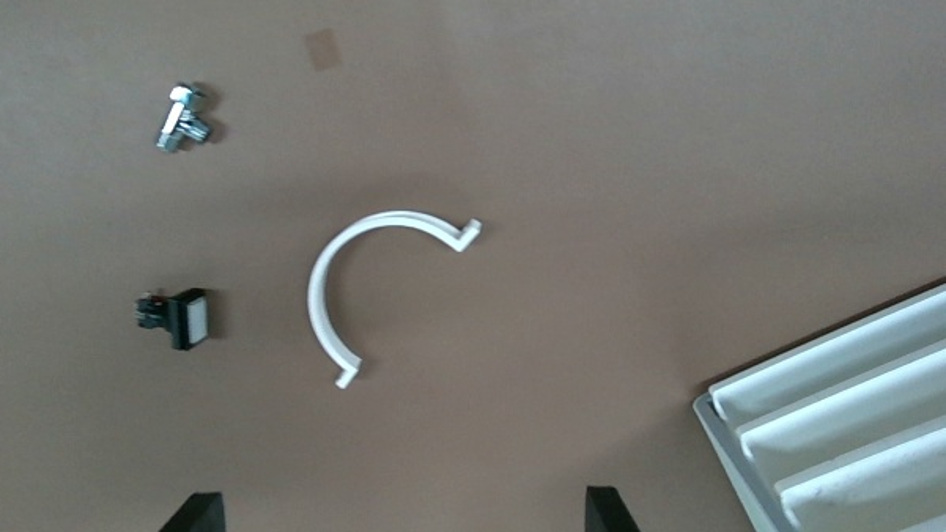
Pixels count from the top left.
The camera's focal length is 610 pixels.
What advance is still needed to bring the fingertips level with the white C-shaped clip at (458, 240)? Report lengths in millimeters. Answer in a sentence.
The white C-shaped clip at (458, 240) lies ahead of the gripper tips, along the gripper axis, by 360 mm.
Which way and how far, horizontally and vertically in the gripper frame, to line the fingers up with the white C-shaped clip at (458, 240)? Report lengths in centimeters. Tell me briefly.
Move the gripper 1.9 cm right and 5.8 cm up.
